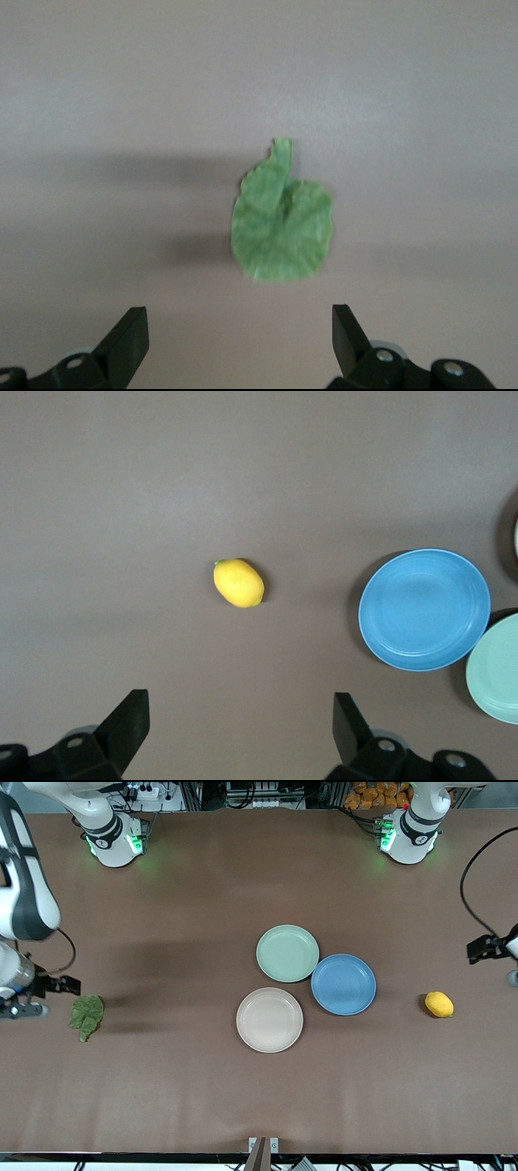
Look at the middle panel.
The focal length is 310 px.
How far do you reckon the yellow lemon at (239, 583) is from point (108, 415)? Approximately 332 mm
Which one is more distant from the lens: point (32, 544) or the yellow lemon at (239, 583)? Point (32, 544)
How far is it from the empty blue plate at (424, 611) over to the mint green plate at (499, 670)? Approximately 159 mm
